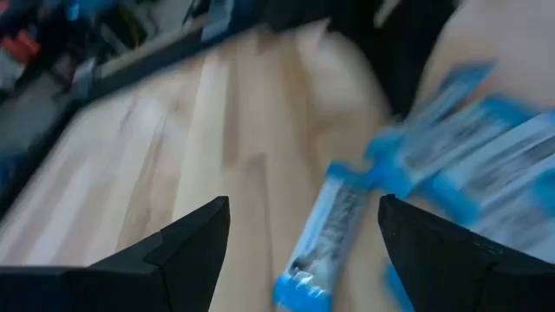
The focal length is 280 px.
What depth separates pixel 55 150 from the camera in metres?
0.44

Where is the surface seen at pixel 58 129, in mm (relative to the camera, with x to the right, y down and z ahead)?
(-376, -50, 472)

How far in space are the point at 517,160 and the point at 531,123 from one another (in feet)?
0.10

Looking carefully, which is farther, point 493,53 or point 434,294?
point 493,53

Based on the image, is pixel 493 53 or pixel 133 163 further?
pixel 133 163

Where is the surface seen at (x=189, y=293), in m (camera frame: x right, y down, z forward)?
(-0.023, 0.034, 0.071)

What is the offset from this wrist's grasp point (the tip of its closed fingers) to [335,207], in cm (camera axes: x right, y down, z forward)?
(2.4, 1.1, 6.6)

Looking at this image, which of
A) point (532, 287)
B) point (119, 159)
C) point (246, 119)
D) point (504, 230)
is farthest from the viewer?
point (119, 159)

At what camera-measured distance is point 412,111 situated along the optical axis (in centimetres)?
19.5

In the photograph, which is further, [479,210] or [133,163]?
[133,163]

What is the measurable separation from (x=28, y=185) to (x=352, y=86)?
0.46 m

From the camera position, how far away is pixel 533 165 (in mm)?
140

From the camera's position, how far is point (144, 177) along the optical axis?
294mm

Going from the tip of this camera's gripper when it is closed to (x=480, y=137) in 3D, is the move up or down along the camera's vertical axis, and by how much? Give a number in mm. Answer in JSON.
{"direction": "up", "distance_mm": 32}

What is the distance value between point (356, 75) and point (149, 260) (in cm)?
25.2

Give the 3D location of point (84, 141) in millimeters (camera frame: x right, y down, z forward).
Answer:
(-294, -26, 418)

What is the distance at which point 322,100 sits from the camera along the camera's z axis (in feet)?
0.86

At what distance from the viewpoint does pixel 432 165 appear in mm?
163

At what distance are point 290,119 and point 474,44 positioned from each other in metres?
0.17

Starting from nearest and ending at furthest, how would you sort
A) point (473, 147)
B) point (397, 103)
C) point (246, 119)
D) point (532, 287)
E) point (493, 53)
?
1. point (532, 287)
2. point (473, 147)
3. point (397, 103)
4. point (493, 53)
5. point (246, 119)

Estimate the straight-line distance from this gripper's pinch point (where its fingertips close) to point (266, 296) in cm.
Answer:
8.3

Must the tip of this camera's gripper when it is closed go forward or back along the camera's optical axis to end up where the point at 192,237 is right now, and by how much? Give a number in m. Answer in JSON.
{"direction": "back", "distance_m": 0.037}

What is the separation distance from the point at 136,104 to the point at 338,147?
1.155 ft

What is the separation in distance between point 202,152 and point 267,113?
77mm

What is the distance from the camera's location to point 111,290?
1.72 inches

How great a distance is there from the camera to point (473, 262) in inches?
2.38

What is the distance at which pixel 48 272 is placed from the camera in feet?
0.12
